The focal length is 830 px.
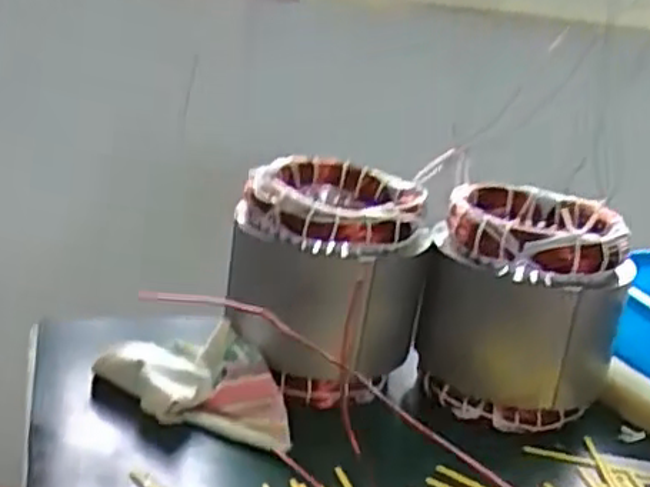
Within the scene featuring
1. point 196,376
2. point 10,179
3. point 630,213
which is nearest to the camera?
point 196,376

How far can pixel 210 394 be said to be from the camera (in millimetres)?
597

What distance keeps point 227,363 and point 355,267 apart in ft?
0.39

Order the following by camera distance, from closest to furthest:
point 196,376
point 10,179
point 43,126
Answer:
point 196,376
point 43,126
point 10,179

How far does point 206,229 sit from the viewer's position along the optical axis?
1423mm

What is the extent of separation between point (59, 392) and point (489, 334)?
1.066 feet

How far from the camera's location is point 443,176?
2.179ft

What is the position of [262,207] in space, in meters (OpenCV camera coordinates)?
(-0.047, -0.027, 0.614)

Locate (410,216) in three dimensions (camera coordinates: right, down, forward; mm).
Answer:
(64, -20, 618)

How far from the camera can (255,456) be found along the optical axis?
0.57 meters

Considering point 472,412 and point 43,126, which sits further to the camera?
point 43,126

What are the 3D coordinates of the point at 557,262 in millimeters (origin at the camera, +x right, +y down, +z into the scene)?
(170, 13, 606)

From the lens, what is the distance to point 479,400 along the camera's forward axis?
25.40 inches

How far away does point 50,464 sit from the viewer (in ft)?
1.80

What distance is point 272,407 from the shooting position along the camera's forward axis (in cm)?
59.3

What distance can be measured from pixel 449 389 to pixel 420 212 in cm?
14.3

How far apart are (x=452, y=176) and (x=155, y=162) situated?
68.8 centimetres

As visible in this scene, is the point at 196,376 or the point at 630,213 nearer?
the point at 196,376

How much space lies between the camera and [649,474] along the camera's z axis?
1.999ft

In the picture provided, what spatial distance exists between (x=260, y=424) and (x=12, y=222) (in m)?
1.02

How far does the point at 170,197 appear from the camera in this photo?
1.32 meters

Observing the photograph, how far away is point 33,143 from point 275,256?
0.79m

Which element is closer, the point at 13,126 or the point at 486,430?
the point at 486,430
